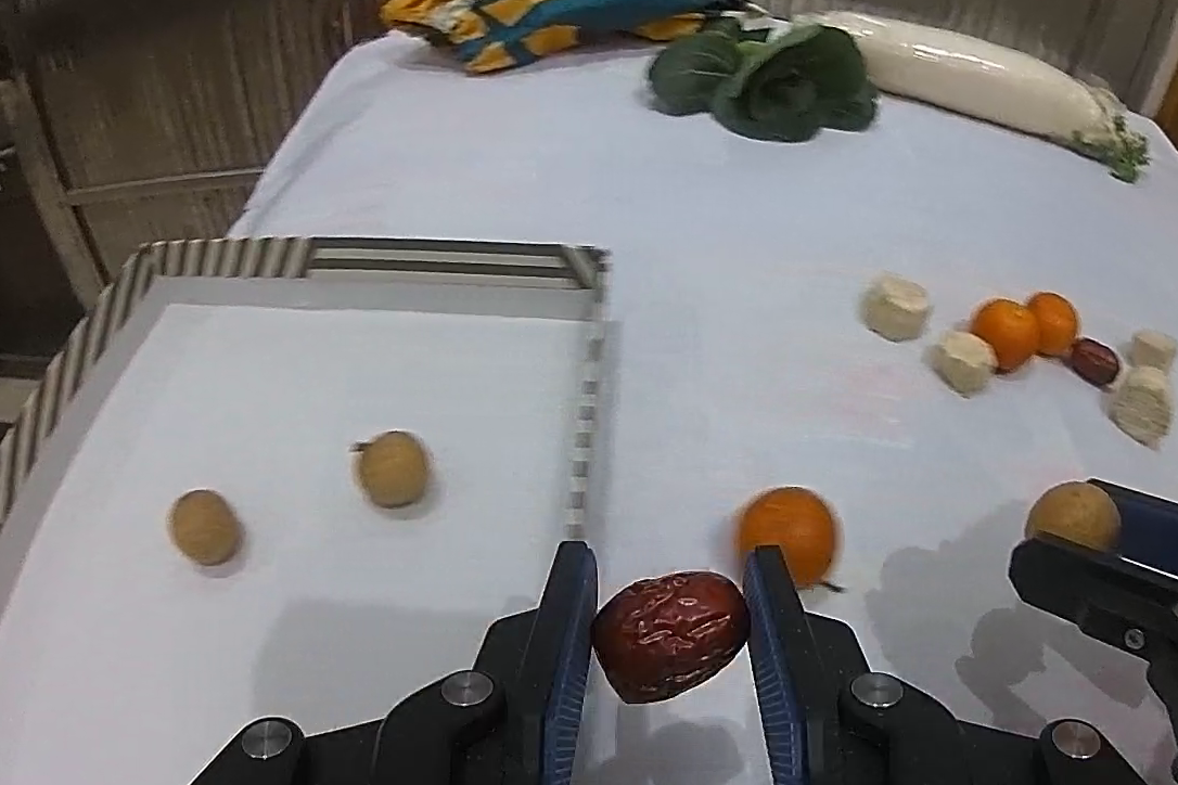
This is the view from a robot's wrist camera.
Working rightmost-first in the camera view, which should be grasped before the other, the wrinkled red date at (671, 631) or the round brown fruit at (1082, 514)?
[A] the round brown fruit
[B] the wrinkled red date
A
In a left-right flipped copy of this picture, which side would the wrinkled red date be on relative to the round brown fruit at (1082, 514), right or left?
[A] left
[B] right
B
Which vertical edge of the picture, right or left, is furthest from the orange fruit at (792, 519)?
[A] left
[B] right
A
